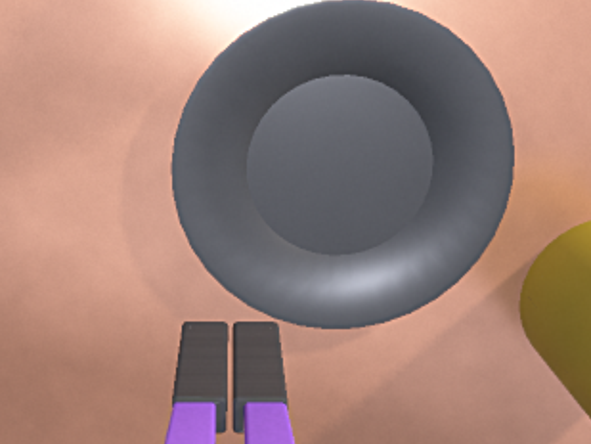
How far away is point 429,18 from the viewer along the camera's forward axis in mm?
301

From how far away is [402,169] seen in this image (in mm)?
333

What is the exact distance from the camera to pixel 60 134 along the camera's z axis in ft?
1.041

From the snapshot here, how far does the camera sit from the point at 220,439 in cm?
37.8

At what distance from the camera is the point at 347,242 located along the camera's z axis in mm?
343

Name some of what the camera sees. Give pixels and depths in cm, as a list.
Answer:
- plate (343, 163): 33.0 cm

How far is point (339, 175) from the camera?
331 millimetres

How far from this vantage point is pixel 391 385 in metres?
0.376
